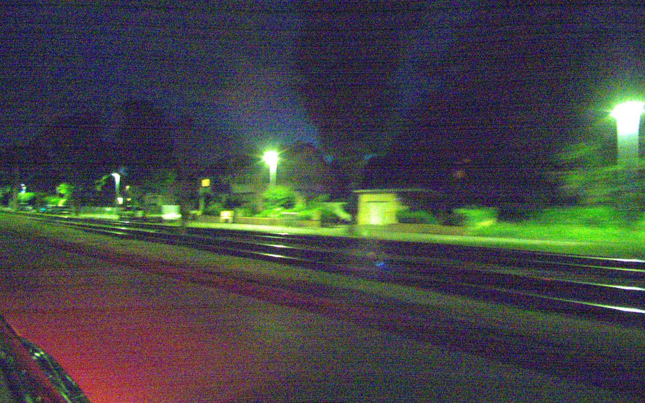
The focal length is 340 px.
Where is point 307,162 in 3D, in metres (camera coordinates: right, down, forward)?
(-1.31, -4.85, 44.21)

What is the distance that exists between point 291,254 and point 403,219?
532 inches

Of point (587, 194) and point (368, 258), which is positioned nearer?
point (368, 258)

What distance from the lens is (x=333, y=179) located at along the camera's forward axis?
47.8m

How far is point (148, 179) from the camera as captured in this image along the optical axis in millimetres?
30474

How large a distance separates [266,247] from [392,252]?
5.24 meters

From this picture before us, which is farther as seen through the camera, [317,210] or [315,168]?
[315,168]

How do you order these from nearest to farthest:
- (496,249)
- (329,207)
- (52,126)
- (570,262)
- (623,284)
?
(623,284)
(570,262)
(496,249)
(329,207)
(52,126)

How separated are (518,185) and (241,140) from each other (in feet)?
76.3

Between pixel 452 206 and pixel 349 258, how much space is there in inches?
1108

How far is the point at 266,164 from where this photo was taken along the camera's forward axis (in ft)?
144

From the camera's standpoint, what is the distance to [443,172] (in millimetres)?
42497

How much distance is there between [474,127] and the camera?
105 feet

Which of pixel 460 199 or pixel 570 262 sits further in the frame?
pixel 460 199

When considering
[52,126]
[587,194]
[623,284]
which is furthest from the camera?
[52,126]

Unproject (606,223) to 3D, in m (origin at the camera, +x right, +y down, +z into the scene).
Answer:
(15.97, 1.25, 18.55)

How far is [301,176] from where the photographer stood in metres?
43.2

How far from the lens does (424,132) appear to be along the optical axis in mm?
33252

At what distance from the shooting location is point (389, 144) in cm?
1630

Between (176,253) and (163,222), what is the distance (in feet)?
70.8

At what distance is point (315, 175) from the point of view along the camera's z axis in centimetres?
4529

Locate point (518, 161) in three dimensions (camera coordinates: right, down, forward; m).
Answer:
(16.94, -3.23, 28.22)

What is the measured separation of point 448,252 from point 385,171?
4080 cm
